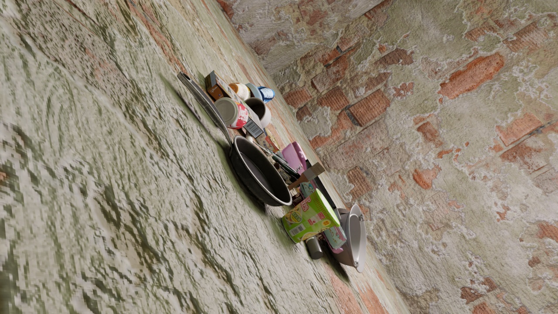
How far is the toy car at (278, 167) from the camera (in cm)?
118.9
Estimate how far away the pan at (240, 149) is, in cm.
81.9
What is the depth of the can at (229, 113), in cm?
91.7
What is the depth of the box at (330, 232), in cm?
111.5
